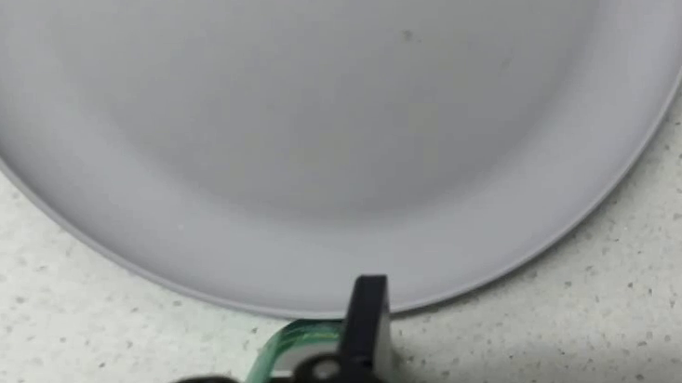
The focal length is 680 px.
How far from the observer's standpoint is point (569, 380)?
25.7 centimetres

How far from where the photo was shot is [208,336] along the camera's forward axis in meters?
0.262

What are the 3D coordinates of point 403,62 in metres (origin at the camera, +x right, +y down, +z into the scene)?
(0.023, -0.046, 0.245)

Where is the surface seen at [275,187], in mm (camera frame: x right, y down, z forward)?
(-23, -1, 251)

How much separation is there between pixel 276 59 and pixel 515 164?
0.093 m

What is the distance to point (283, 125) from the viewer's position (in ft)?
0.817

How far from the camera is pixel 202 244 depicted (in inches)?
9.88

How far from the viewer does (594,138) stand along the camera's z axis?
24.0 cm

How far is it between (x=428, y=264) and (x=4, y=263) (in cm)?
15.2

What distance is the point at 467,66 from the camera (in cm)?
24.4

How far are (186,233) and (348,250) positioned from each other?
0.187 feet

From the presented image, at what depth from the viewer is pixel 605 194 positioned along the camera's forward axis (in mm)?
235

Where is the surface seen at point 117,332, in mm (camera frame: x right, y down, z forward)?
(-81, 52, 264)

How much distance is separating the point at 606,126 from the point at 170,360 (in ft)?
0.601

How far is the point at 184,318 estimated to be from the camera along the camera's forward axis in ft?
0.859

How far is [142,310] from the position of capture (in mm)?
263

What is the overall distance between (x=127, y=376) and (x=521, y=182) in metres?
0.163

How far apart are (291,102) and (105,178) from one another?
69 mm
